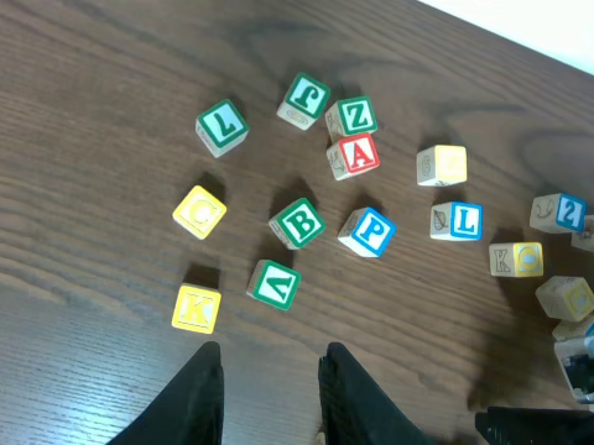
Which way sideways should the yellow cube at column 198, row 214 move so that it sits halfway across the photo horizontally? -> right
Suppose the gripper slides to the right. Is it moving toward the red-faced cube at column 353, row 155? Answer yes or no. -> yes
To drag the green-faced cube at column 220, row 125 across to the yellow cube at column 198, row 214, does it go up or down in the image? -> down
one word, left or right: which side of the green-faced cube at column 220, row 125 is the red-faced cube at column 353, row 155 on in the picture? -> right
